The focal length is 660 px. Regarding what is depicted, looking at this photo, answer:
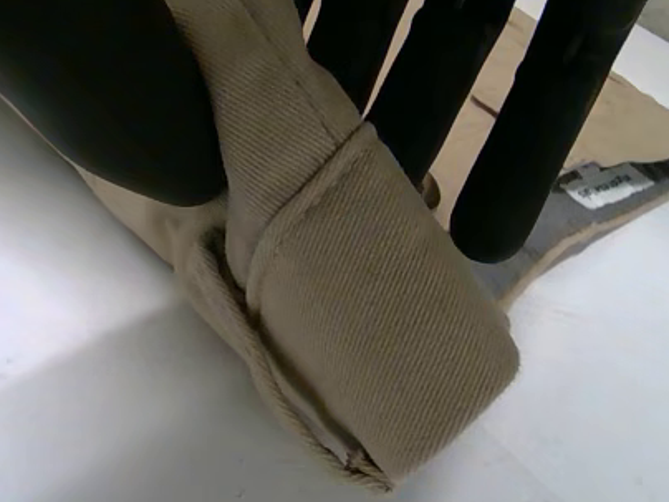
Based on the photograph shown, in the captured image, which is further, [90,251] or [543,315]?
[543,315]

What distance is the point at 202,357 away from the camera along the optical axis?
0.528 ft

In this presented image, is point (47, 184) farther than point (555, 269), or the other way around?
point (555, 269)

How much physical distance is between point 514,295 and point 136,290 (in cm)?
12.3

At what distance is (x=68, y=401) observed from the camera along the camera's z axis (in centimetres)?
13.9

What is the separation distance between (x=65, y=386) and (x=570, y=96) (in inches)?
4.75

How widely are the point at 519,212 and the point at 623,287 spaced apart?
14.6cm

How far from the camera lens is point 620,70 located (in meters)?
0.466

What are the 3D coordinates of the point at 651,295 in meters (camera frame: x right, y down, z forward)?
(0.122, 0.017, 0.259)

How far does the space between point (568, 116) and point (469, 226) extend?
28mm

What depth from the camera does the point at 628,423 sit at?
203 mm

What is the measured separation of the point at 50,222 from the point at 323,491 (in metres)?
0.101

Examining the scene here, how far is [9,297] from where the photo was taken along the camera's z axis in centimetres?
15.2

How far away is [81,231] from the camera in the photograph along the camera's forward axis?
0.176m

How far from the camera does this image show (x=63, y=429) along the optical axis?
0.135 meters

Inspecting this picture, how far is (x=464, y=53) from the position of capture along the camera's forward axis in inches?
5.20

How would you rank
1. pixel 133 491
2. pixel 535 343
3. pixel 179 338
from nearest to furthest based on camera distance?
pixel 133 491 < pixel 179 338 < pixel 535 343

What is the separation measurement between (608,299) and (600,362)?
0.037 meters

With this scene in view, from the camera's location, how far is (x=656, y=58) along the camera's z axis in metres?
0.536

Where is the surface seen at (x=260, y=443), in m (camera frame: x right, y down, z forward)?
(-0.017, 0.044, 0.150)

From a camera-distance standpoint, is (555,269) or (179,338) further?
(555,269)

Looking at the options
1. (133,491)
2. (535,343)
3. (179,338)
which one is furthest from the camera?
(535,343)

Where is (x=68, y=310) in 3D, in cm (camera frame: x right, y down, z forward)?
(-6.5, 1.5, 15.6)
